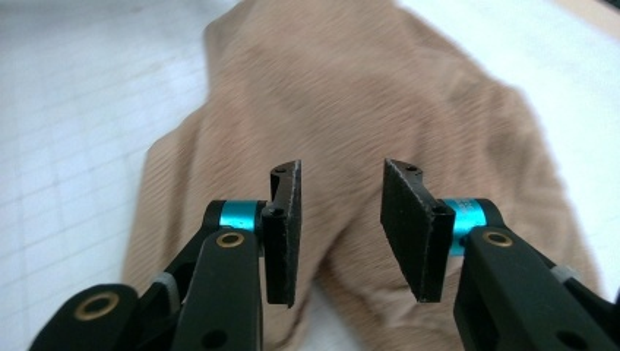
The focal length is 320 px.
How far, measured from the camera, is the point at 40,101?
0.256m

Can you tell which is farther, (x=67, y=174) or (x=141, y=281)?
(x=67, y=174)

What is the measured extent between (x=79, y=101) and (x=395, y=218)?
0.891 ft

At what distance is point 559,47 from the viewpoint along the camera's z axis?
27.4 centimetres

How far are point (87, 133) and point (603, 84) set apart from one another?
0.405 meters

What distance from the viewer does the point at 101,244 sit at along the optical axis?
194 millimetres

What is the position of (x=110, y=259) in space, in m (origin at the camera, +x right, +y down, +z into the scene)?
(-0.119, 0.050, 0.190)

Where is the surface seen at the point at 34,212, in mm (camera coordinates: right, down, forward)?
(-180, 24, 206)

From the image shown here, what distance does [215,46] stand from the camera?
0.911 ft

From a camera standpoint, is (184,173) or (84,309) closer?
(84,309)

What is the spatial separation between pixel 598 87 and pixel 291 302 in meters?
0.306

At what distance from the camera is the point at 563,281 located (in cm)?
6.4

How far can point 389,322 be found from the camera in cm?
16.9

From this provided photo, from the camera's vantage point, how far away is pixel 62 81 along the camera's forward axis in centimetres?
26.7

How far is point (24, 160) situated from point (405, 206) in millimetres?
270

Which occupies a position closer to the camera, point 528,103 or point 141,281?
point 141,281

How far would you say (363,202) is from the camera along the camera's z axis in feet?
0.613

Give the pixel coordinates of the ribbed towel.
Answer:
[366, 94]
